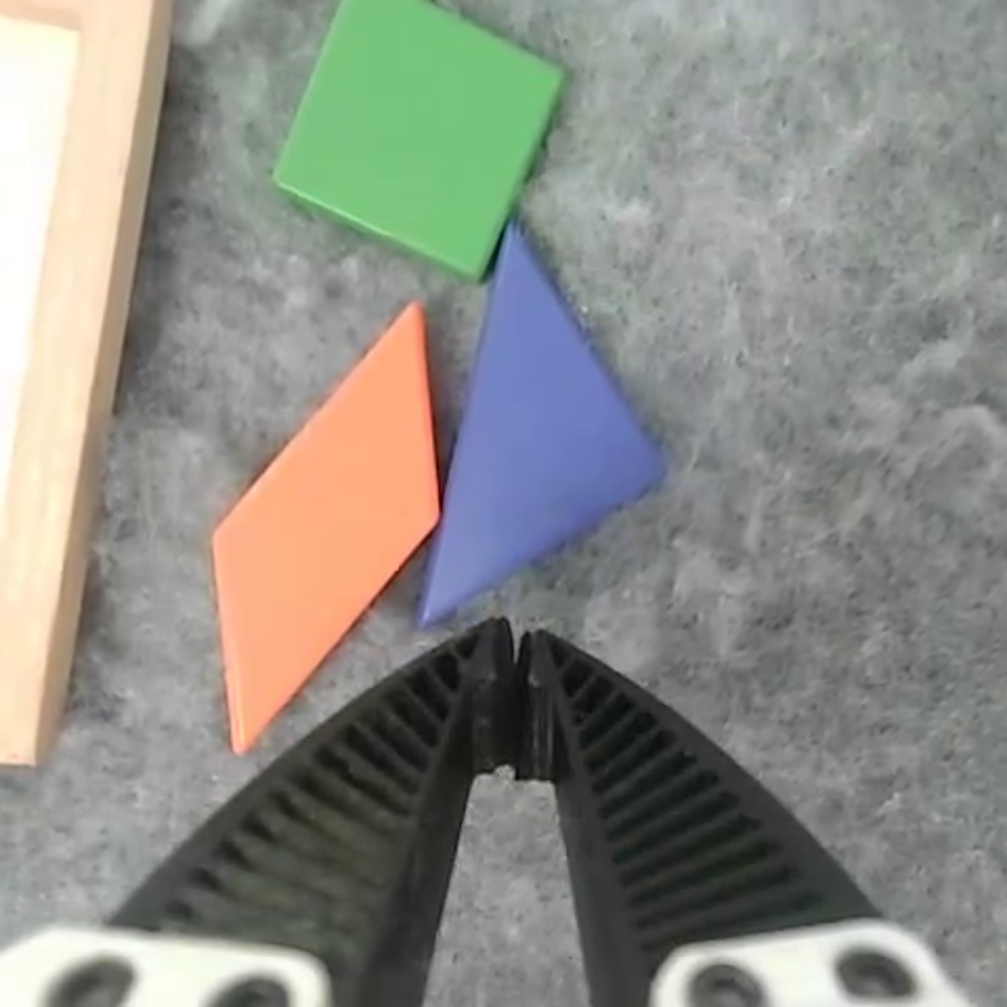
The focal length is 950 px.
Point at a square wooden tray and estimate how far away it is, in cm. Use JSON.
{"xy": [28, 99], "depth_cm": 14.9}
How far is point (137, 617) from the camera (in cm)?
15.8
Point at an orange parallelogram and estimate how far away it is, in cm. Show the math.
Location: (322, 533)
Edge pixels: (263, 474), (389, 579)
Size in the image = √((389 − 263)² + (579 − 474)²) = 164 px
Real size ≈ 2.6 cm
Distance from the camera = focal length × real size ÷ size in the image = 950 × 2.6 ÷ 164 = 15.1 cm
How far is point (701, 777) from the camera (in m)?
0.10
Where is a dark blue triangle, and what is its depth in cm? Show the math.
Location: (554, 452)
Edge pixels: (462, 422), (663, 468)
Size in the image = √((663 − 462)² + (468 − 422)²) = 206 px
Real size ≈ 3.4 cm
Distance from the camera = focal length × real size ÷ size in the image = 950 × 3.4 ÷ 206 = 15.7 cm
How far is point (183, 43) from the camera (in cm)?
15.4
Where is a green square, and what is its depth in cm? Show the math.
Location: (424, 114)
Edge pixels: (311, 82), (526, 173)
Size in the image = √((526 − 311)² + (173 − 82)²) = 233 px
Real size ≈ 3.6 cm
Distance from the camera = focal length × real size ÷ size in the image = 950 × 3.6 ÷ 233 = 14.7 cm
